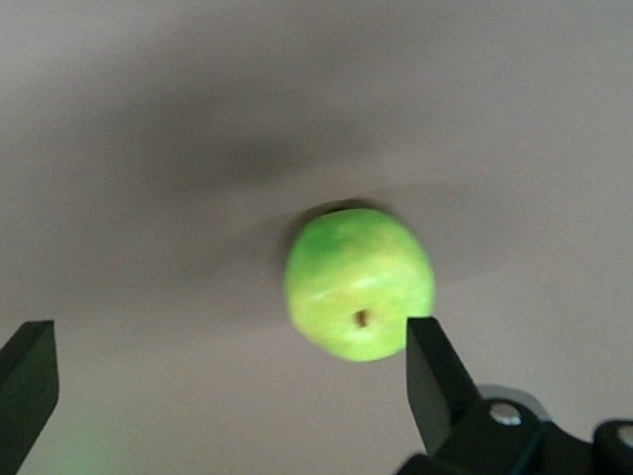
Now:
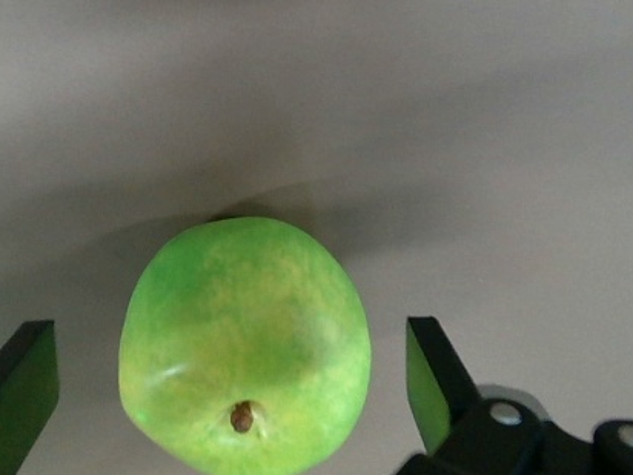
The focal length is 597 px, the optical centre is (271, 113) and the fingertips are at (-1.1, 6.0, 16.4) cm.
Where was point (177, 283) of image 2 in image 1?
[322, 245]
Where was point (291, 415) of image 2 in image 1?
[391, 316]
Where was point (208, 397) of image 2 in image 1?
[345, 305]
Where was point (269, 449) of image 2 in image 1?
[377, 337]
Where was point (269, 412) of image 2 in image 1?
[378, 315]
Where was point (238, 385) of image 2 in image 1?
[363, 298]
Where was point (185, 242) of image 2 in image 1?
[320, 224]
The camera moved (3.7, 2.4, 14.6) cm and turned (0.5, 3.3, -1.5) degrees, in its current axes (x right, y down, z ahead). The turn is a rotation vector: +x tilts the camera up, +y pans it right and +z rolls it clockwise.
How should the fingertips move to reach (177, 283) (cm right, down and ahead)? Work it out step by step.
In image 1: (322, 245)
Lens distortion: small
With the camera's turn undone = (322, 245) rotated by (-0.5, -3.3, 1.5) degrees = (284, 251)
Parallax in x = 284 − 177 = 107 px
Pixels from centre = 284 − 271 = 13 px
Depth = (focal length × move right − pixels from centre × move ahead) ÷ parallax = (597 × 3.7 − 13 × 14.6) ÷ 107 = (2208.9 − 189.8) ÷ 107 = 2019.1 ÷ 107 = 18.9 cm
Right of the camera = (x − centre x) × depth ÷ focal length = (177 − 271) × 18.9 ÷ 597 = -3.0 cm
Down from the camera = (y − centre y) × depth ÷ focal length = (283 − 113) × 18.9 ÷ 597 = 5.4 cm
Offset = (right, down, depth) − fingertips = (-3.0, 5.4, 18.9) − (-1.1, 6.0, 16.4) = (-1.9, -0.6, 2.5) cm
Between the fingers? no
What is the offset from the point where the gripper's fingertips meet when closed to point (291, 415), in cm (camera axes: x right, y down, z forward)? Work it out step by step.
In image 1: (391, 316)
Lens distortion: small
With the camera's turn undone = (391, 316) rotated by (-0.5, -3.3, 1.5) degrees = (351, 322)
Parallax in y = 322 − 415 = -93 px
Pixels from centre = 322 − 113 = 209 px
Depth = (focal length × move down − pixels from centre × move ahead) ÷ parallax = (597 × 2.4 − 209 × 14.6) ÷ (-93) = (1432.8 − 3051.4) ÷ (-93) = -1618.6 ÷ (-93) = 17.4 cm
Right of the camera = (x − centre x) × depth ÷ focal length = (291 − 271) × 17.4 ÷ 597 = 0.6 cm
Down from the camera = (y − centre y) × depth ÷ focal length = (415 − 113) × 17.4 ÷ 597 = 8.8 cm
Offset = (right, down, depth) − fingertips = (0.6, 8.8, 17.4) − (-1.1, 6.0, 16.4) = (1.7, 2.8, 1.0) cm
Between the fingers? no
